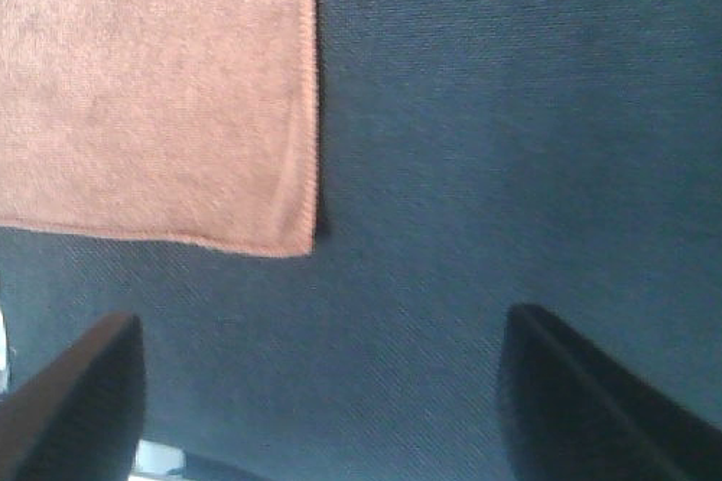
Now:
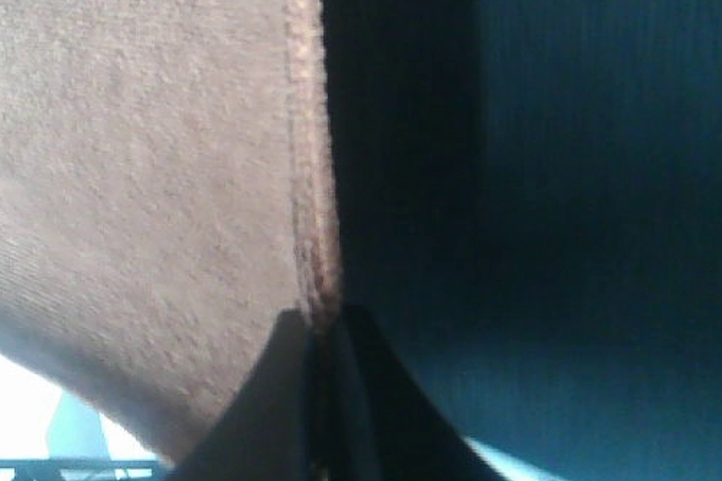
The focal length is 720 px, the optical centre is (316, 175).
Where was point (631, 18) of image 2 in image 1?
[385, 285]
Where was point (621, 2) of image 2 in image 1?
[382, 279]
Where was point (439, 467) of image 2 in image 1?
on the gripper
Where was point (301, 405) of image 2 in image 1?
on the gripper
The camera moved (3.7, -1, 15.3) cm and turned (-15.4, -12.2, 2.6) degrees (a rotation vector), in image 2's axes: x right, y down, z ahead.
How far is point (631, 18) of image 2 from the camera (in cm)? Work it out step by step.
In image 1: (385, 285)
Lens distortion: small
Corrected for the turn = (385, 285) rotated by (15.4, 12.2, -2.6) degrees = (546, 83)
Shift in x = 546 - 631 = -85 px
Pixels from centre = 546 - 316 = 230 px
Depth = (focal length * move right - pixels from centre * move ahead) / shift = (720 * 3.7 - 230 * 15.3) / (-85) = (2664 - 3519) / (-85) = -855 / (-85) = 10.1 cm
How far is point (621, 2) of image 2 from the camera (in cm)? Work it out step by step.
In image 1: (382, 279)
Lens distortion: small
Corrected for the turn = (382, 279) rotated by (15.4, 12.2, -2.6) degrees = (543, 77)
Shift in x = 543 - 621 = -78 px
Pixels from centre = 543 - 316 = 227 px
Depth = (focal length * move right - pixels from centre * move ahead) / shift = (720 * 3.7 - 227 * 15.3) / (-78) = (2664 - 3473.1) / (-78) = -809.1 / (-78) = 10.4 cm
